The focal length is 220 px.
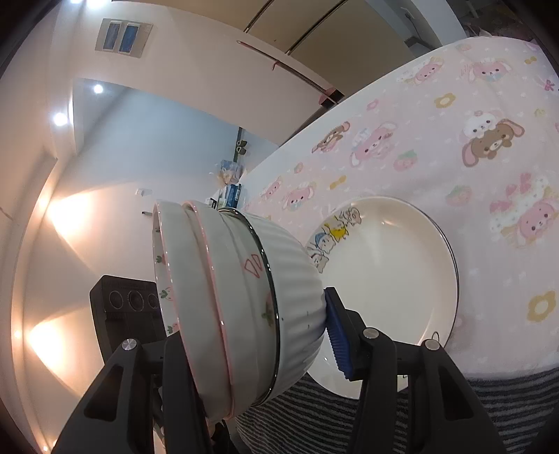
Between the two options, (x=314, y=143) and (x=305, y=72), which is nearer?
(x=314, y=143)

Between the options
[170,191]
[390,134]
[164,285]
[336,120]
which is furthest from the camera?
[170,191]

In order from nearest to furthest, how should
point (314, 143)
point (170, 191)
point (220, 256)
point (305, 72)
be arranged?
point (220, 256) < point (314, 143) < point (305, 72) < point (170, 191)

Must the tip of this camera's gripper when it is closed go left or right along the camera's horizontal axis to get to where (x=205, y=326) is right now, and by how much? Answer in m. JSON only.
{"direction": "left", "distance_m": 0.024}

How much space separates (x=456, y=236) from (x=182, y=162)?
3097 mm

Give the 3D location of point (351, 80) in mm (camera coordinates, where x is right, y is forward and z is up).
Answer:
(398, 905, 853)

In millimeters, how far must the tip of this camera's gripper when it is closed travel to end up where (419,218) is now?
130

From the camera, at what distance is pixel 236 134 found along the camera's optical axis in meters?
3.43

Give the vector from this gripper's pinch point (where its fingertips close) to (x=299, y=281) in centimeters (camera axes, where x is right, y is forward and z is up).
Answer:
(0.8, -3.9, 1.7)

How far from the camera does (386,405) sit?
0.04 meters

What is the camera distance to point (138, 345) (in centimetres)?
6.3

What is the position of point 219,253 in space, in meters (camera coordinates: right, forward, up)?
(-0.020, 0.071, -0.006)

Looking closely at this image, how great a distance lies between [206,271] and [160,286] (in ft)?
0.36

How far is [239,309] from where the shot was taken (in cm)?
6.7

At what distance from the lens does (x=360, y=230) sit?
237 mm

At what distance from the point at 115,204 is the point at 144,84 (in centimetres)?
141.8

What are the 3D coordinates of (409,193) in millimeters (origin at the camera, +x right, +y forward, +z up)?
(148, 209, 47)

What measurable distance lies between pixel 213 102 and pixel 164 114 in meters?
1.87

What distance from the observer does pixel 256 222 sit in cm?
9.5

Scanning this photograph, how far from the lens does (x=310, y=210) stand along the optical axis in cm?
36.0

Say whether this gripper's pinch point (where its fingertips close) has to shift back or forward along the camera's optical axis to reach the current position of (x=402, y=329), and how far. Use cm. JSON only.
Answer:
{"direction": "forward", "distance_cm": 4.3}

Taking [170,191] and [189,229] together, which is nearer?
[189,229]

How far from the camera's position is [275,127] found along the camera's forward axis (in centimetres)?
179.5

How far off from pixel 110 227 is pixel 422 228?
2.64 m

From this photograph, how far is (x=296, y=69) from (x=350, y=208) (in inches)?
52.41

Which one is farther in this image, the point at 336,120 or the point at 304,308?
the point at 336,120

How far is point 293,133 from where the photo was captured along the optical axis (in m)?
1.85
